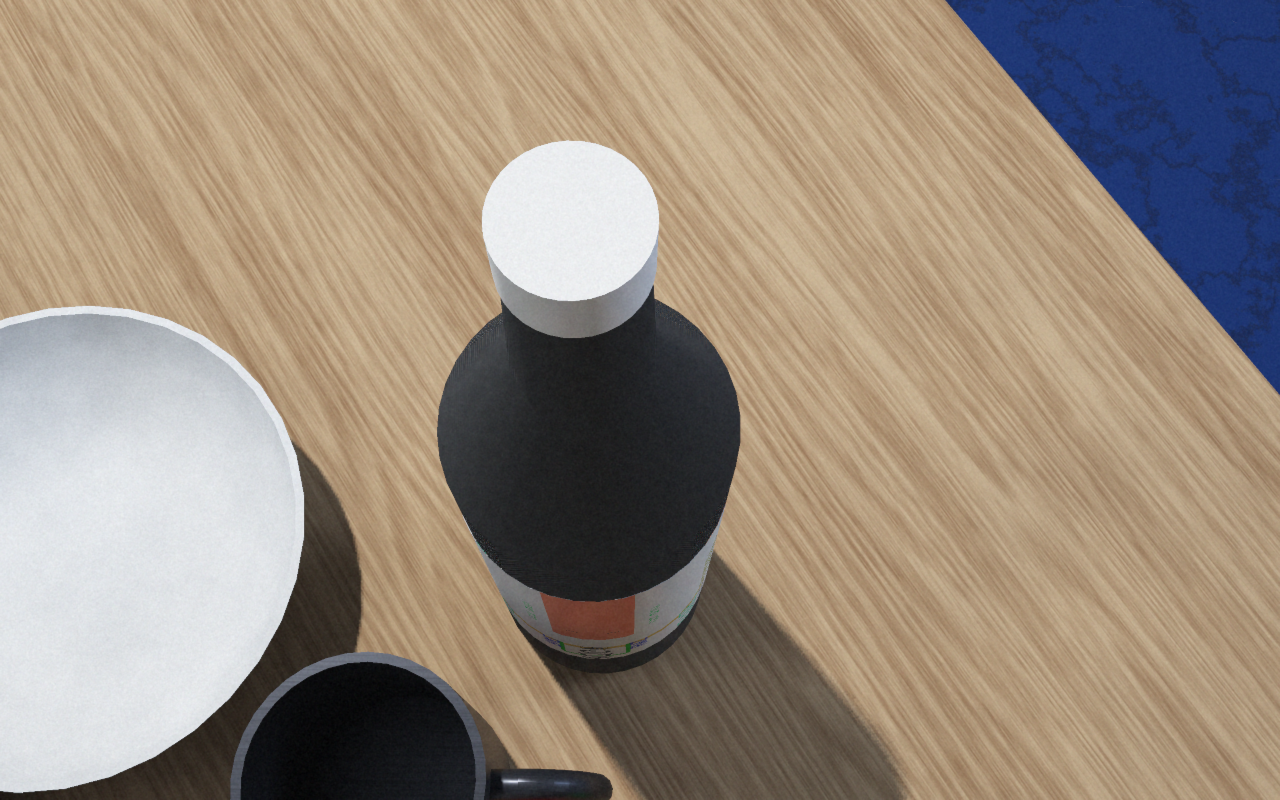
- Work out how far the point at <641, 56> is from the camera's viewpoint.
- Approximately 58.6 centimetres
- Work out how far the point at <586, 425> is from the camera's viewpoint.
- Approximately 28.4 centimetres
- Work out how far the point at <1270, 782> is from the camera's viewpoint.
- Approximately 49.1 centimetres
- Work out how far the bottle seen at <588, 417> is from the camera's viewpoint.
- Approximately 28.0 centimetres
